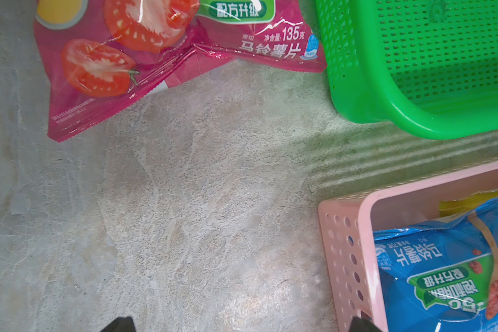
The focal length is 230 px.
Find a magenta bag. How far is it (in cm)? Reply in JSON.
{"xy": [130, 35], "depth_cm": 13.4}
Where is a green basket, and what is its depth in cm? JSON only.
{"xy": [456, 56], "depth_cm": 27.8}
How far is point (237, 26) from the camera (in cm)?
14.5
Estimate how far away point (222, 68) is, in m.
0.22
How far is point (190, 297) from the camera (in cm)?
21.8
